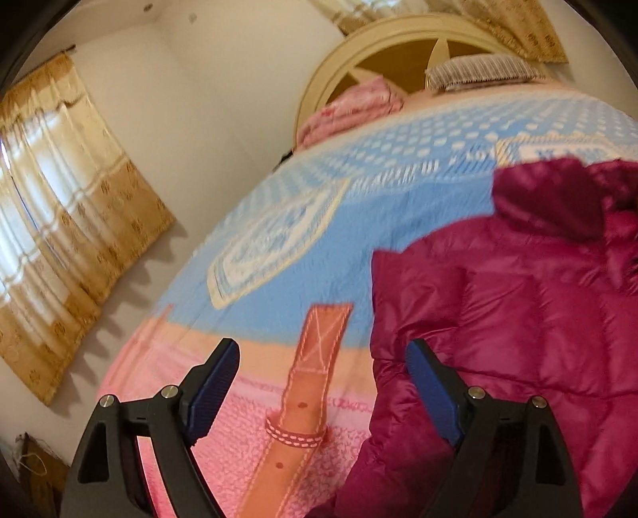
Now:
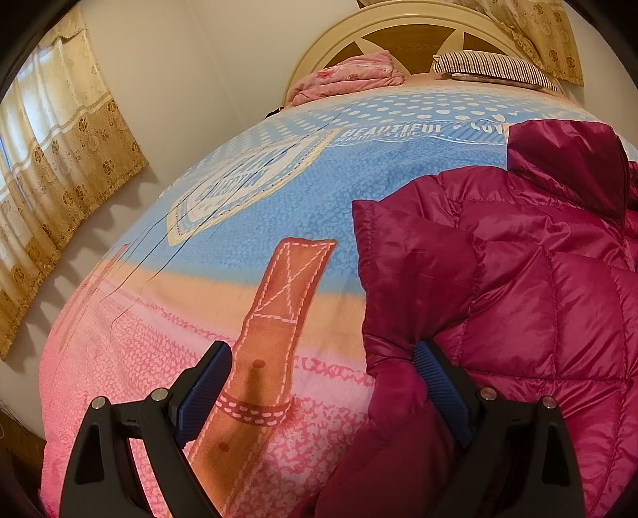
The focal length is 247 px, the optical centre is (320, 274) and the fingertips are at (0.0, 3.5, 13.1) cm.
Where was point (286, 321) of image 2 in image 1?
[320, 372]
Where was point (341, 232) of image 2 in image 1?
[356, 295]
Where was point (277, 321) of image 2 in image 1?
[314, 372]
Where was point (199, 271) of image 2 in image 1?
[247, 335]
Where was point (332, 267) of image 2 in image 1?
[351, 326]
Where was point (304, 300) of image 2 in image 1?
[331, 355]
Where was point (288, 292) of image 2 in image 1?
[320, 349]
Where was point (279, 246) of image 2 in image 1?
[309, 311]
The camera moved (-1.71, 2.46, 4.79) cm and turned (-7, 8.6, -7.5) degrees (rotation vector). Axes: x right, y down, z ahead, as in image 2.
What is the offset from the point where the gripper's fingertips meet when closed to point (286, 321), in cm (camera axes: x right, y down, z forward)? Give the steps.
Same point in image 1: (320, 372)
Lens distortion: too large to triangulate
Depth by eye ≈ 13.9 cm
Right of the camera = (x - centre x) * depth / focal length = (286 - 320) * 13.9 / 247 = -1.9 cm
Down from the camera = (y - centre y) * depth / focal length = (321 - 274) * 13.9 / 247 = 2.6 cm
Offset = (right, down, depth) - fingertips = (-1.9, 2.6, 13.9) - (0.0, 3.5, 13.1) = (-1.9, -0.9, 0.8) cm
Between the fingers? maybe
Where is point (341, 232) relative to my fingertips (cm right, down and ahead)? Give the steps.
Same point in image 1: (356, 295)
Lens distortion: small
With the camera's turn undone = (356, 295) rotated by (7, -8.6, 7.5) degrees = (318, 267)
Parallax in y = 267 - 232 = 35 px
Pixels from centre = 267 - 274 = -7 px
Depth = (focal length * move down - pixels from centre * move ahead) / parallax = (247 * 2.46 - (-7) * 4.79) / 35 = (607.62 - (-33.53)) / 35 = 641.15 / 35 = 18.3 cm
Right of the camera = (x - centre x) * depth / focal length = (341 - 320) * 18.3 / 247 = 1.6 cm
Down from the camera = (y - centre y) * depth / focal length = (232 - 274) * 18.3 / 247 = -3.1 cm
Offset = (right, down, depth) - fingertips = (1.6, -3.1, 18.3) - (0.0, 3.5, 13.1) = (1.6, -6.6, 5.2) cm
Between the fingers? no
